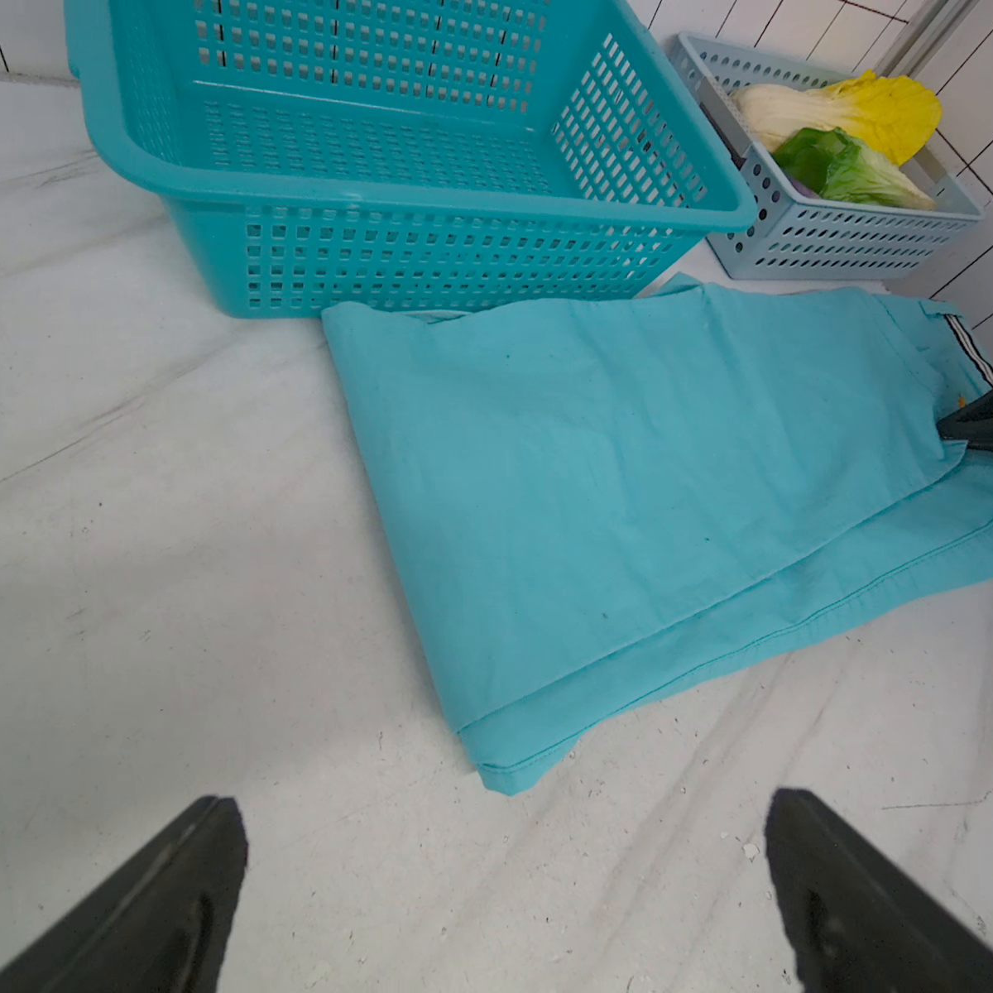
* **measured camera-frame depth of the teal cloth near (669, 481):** 32.3 cm
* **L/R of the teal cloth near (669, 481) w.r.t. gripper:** right
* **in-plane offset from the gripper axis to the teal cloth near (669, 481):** right: 11.1 cm, then down: 5.1 cm
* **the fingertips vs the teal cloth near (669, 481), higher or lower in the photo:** lower
